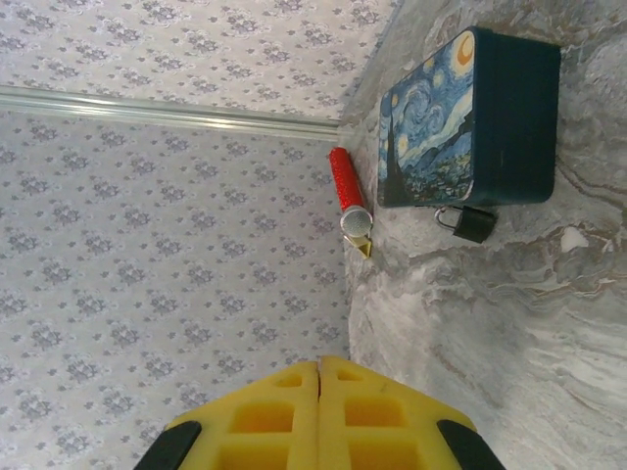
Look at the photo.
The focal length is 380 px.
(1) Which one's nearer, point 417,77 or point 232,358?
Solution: point 417,77
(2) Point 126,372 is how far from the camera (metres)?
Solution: about 0.679 meters
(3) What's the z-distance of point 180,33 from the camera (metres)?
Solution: about 0.634 meters
